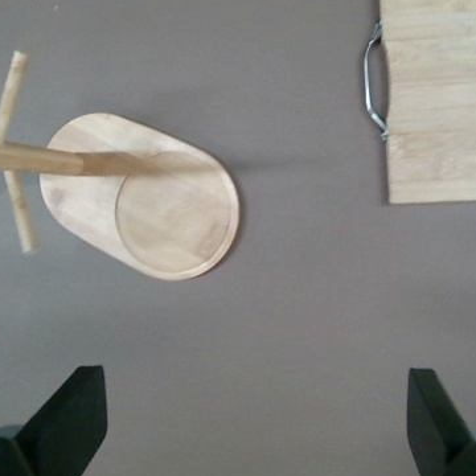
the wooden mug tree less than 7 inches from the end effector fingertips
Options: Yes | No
No
